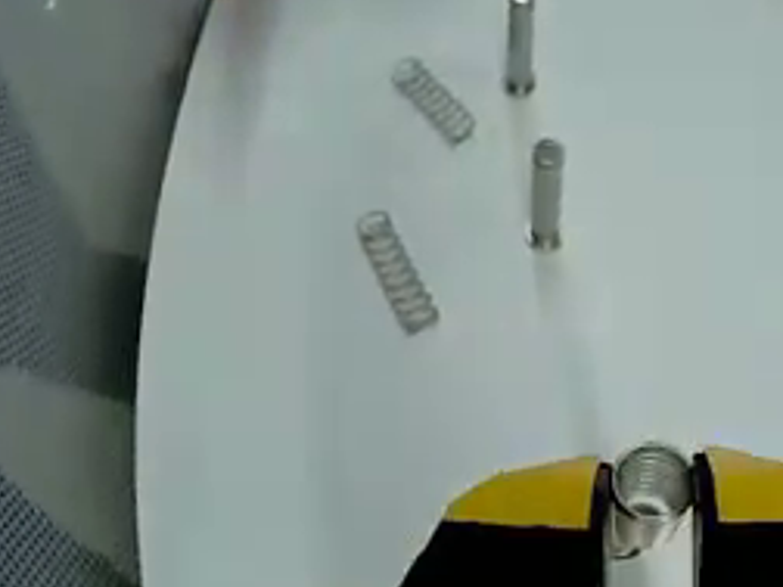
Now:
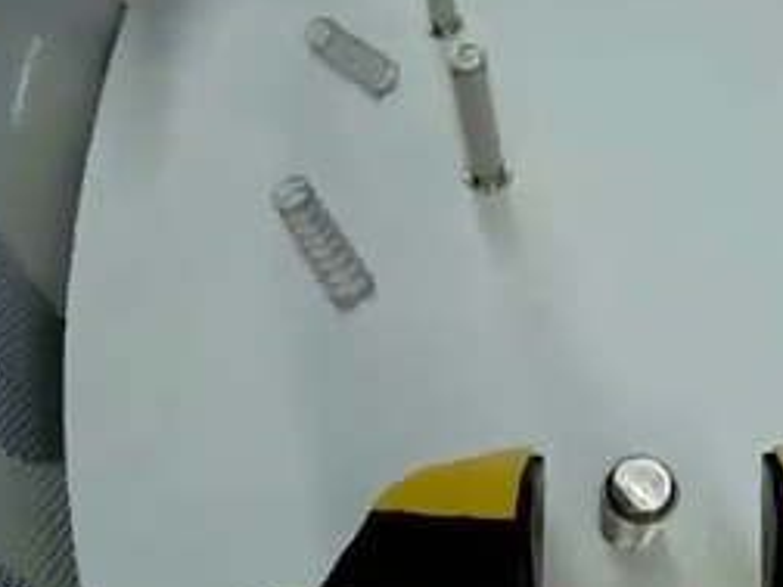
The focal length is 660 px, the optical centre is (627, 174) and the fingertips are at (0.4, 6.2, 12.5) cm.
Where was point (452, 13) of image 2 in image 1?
[527, 74]
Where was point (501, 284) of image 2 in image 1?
[550, 332]
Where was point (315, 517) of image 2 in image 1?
[368, 509]
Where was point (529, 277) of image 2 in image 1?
[574, 327]
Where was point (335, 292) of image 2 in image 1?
[405, 318]
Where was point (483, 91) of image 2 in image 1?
[554, 181]
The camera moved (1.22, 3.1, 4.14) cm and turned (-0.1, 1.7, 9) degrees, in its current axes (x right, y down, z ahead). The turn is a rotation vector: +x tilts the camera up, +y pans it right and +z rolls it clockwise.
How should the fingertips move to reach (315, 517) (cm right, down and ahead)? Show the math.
In image 1: (368, 509)
Lens distortion: too large to triangulate
Estimated depth ~ 15.5 cm
Right of the camera ~ -9.0 cm
Down from the camera ~ 9.8 cm
From the fingertips = (right, down, depth) - fingertips = (-9.0, 9.8, 15.5) - (0.4, 6.2, 12.5) = (-9.4, 3.6, 3.0) cm
Is that point where the fingertips would close? no
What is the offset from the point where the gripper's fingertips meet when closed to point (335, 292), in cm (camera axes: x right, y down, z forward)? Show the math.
In image 1: (405, 318)
Lens distortion: too large to triangulate
Estimated depth ~ 20.0 cm
Right of the camera ~ -9.6 cm
Down from the camera ~ 3.9 cm
From the fingertips = (right, down, depth) - fingertips = (-9.6, 3.9, 20.0) - (0.4, 6.2, 12.5) = (-10.0, -2.3, 7.5) cm
Is that point where the fingertips would close? no
